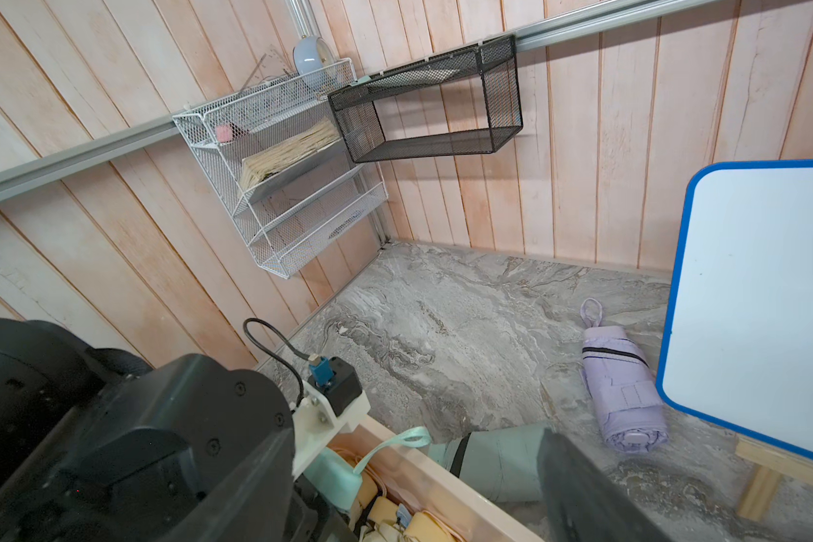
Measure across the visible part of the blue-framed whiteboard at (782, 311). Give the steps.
Real span ≈ 21.8 cm
Opposite edges: (782, 160), (782, 448)
Span in pixels = 448 - 160 = 288 px
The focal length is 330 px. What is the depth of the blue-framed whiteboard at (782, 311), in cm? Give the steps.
Distance = focal length · real span / span in pixels = 330 · 21.8 / 288 = 25.0 cm
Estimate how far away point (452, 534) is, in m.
0.300
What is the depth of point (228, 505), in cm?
6.7
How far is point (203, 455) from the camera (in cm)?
13.8
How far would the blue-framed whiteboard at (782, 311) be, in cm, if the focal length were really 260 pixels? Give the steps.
Distance = focal length · real span / span in pixels = 260 · 21.8 / 288 = 19.7 cm
